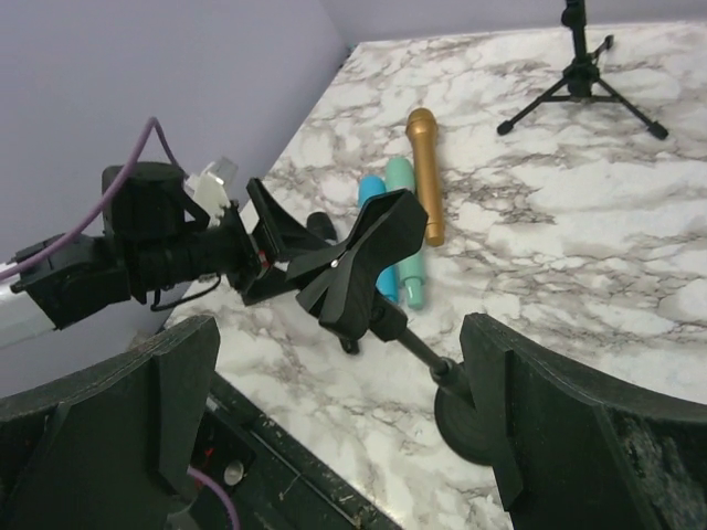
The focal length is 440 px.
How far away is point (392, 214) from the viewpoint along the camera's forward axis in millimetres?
210

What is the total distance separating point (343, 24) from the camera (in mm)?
913

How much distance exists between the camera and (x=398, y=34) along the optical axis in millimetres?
857

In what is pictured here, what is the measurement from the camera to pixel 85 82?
0.632m

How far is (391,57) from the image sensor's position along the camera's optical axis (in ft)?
2.748

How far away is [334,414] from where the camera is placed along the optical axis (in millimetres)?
531

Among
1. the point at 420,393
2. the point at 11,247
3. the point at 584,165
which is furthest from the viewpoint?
the point at 11,247

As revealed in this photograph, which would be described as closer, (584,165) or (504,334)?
(504,334)

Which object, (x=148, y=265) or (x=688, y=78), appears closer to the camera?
(x=148, y=265)

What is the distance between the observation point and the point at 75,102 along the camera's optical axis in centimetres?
62.9

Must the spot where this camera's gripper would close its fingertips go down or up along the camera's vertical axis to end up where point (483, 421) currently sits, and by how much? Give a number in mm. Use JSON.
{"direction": "down", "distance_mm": 26}

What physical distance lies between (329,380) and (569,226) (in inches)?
13.58

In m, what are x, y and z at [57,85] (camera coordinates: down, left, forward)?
(-0.258, 0.424, 0.609)

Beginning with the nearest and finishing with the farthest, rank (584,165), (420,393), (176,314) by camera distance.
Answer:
(420,393), (584,165), (176,314)

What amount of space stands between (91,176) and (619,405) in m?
0.771

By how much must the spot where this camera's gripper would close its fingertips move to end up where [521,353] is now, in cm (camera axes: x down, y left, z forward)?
(0.1, -4.5, -4.8)

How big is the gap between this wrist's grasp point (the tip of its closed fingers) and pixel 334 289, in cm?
6.0

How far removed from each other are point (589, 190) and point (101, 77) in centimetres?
70.0

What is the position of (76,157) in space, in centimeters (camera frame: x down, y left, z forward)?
(-16.6, 42.3, 64.9)

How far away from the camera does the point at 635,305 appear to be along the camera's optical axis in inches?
16.80

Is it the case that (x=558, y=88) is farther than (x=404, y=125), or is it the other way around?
(x=404, y=125)

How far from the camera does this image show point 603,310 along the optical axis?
0.439 meters

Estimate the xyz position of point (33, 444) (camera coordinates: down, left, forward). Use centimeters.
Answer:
(2.7, 4.8, 6.4)

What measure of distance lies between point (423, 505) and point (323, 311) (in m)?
0.327

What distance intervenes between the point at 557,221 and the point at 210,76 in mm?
623

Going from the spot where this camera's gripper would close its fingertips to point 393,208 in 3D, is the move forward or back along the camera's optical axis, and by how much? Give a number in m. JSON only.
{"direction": "forward", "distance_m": 0.060}

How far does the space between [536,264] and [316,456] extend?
0.344m
